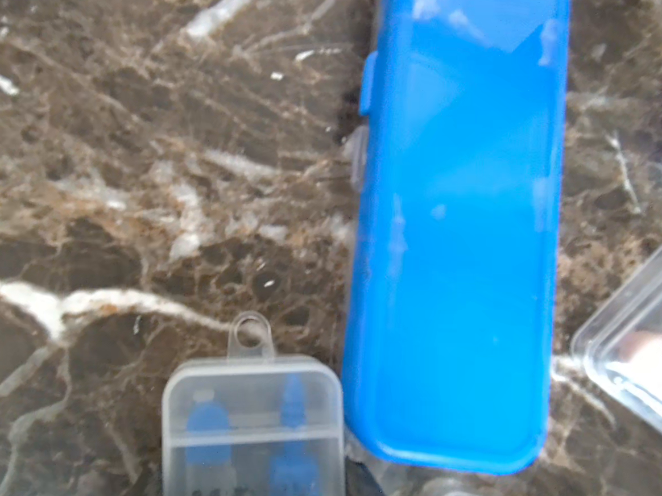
- the point at [187, 446] or the point at [466, 492] nearer to camera
- The point at [187, 446].
- In this picture, how far from the camera is the point at [138, 461]?
- Approximately 9 cm.
- Along the viewing direction, how far away is the point at [483, 318]?
- Approximately 10 cm.
- the camera and the point at [42, 420] more than 5.2 cm apart?
- Yes.
- Find the depth of the point at [74, 440].
- Approximately 8 cm.
- How long would a straight line from the point at [466, 492] to the point at [187, 446] be?
- Approximately 8 cm.
- Depth to the point at [285, 487], please.
- Approximately 8 cm.
